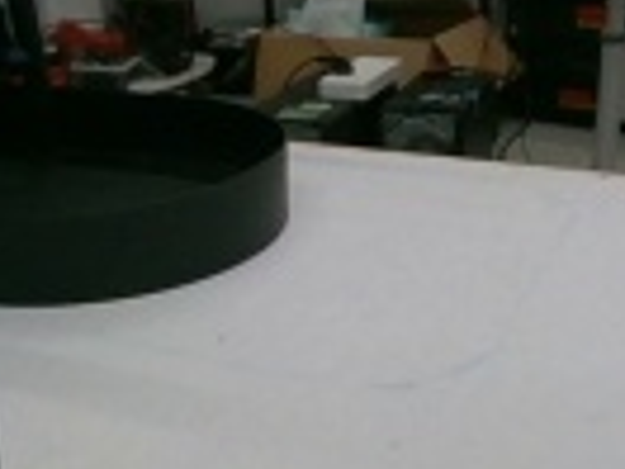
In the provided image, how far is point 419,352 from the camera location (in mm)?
288

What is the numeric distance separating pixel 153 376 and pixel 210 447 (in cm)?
4.2

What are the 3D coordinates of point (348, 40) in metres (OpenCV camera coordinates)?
(0.086, -0.464, 2.534)

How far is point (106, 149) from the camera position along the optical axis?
472 mm

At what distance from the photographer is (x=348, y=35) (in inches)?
106.05

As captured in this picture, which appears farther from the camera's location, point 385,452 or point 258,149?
point 258,149

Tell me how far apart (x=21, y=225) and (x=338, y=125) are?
142.2 cm

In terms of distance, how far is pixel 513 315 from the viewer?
1.012 ft

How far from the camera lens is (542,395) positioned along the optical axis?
0.263 m

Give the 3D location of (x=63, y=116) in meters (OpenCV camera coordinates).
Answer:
(-0.114, -0.054, 0.477)

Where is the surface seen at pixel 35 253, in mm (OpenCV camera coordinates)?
(-86, 6, 321)

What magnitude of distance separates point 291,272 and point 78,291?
0.230ft

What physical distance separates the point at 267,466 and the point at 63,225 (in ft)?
0.391

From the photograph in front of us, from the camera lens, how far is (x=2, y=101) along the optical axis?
19.42 inches

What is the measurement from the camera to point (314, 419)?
255 millimetres

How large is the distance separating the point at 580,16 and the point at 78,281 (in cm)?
268.2

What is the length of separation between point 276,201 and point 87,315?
0.270 feet

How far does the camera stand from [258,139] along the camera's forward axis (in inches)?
16.42

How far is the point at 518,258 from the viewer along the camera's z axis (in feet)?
1.150
